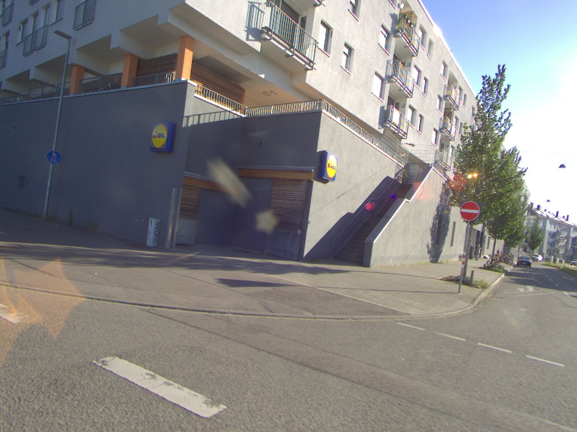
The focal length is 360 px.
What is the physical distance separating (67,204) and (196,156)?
6874 millimetres

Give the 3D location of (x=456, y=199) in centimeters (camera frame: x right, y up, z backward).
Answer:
(709, 67, -1462)

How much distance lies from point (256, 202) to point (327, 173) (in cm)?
339

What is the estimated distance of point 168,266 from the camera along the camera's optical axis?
30.4 feet

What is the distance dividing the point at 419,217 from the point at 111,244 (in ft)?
48.9

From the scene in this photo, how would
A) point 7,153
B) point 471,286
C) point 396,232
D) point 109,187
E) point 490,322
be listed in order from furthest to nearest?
point 7,153 > point 396,232 > point 109,187 > point 471,286 > point 490,322

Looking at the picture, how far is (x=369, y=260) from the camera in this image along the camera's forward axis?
14.1 meters

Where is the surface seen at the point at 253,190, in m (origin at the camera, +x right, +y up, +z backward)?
(-1.46, 1.05, -15.32)

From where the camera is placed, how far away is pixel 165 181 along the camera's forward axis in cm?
1268

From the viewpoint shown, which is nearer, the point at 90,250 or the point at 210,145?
the point at 90,250

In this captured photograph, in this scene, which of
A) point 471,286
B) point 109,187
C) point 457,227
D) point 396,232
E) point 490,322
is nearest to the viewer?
point 490,322

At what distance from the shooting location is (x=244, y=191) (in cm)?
1566

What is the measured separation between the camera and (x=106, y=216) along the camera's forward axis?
1459 centimetres

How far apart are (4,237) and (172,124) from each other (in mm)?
5766

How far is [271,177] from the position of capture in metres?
14.5

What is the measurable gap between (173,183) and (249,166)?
12.9 ft

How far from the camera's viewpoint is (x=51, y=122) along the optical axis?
17961 mm

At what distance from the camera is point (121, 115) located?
14.6 m

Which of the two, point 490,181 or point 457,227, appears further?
point 457,227

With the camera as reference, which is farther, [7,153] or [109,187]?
[7,153]

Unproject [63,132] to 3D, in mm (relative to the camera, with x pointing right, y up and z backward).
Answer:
(-10365, 3717, -17158)

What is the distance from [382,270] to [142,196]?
9419mm

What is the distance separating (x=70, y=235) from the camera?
12792mm
